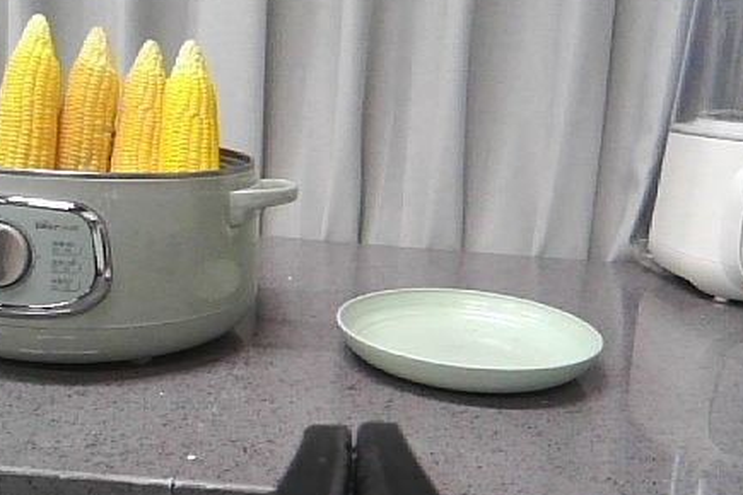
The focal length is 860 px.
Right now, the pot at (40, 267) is 0.45 m from the gripper tips.
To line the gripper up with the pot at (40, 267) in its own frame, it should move 0.19 m left and 0.11 m down.
